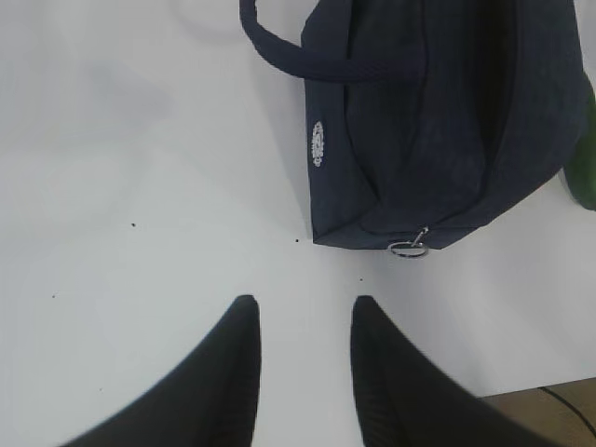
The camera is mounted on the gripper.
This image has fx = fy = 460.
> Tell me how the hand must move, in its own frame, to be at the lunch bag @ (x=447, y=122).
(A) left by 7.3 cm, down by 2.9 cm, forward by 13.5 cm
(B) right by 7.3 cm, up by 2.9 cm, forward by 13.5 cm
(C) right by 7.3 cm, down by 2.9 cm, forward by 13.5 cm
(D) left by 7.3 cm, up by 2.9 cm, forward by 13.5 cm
B
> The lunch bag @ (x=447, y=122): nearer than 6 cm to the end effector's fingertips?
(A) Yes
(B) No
B
